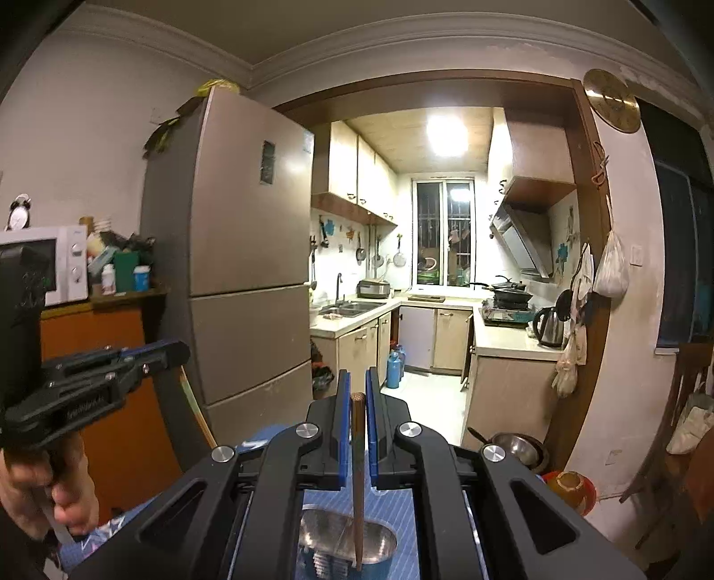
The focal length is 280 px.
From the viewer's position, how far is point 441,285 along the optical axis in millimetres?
3272

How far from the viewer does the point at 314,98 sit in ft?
3.83

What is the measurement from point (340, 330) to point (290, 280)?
2.209 ft

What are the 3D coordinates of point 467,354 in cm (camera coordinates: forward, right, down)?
(246.4, 107.1, 49.1)

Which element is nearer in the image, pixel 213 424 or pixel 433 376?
pixel 213 424

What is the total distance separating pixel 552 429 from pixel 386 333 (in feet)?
5.43

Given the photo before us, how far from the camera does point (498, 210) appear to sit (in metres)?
1.85

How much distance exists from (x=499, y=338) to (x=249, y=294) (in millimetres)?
1301

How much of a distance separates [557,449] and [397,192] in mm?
3032

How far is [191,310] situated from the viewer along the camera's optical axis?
0.69 m

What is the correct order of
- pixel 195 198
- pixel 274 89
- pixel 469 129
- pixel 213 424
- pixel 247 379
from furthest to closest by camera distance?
pixel 469 129 → pixel 274 89 → pixel 247 379 → pixel 213 424 → pixel 195 198

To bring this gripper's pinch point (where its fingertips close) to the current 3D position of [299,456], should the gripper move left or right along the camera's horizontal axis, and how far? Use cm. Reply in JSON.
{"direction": "left", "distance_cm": 1.7}

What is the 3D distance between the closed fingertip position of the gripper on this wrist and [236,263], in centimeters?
79.9

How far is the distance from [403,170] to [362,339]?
87.34 inches

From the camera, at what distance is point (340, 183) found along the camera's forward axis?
71.78 inches

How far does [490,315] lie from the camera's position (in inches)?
68.76

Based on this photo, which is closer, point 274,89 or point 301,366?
point 301,366

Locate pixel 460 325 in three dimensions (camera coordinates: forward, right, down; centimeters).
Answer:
(263.3, 105.7, 22.3)

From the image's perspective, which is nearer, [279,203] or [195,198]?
[195,198]

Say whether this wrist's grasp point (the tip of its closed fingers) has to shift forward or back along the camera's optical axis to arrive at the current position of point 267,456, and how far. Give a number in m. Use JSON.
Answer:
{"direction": "back", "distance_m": 0.064}

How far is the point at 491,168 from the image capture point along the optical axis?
2142 millimetres

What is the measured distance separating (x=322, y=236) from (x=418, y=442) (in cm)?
244.4

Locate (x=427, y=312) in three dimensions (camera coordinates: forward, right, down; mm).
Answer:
(2808, 749, 91)

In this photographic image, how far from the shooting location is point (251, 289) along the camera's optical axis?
2.883 ft

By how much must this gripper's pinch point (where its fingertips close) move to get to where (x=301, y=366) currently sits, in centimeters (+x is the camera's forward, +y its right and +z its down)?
(103.2, -23.8, 23.8)

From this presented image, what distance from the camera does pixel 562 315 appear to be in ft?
3.23

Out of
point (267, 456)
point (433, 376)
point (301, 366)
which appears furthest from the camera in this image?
point (433, 376)
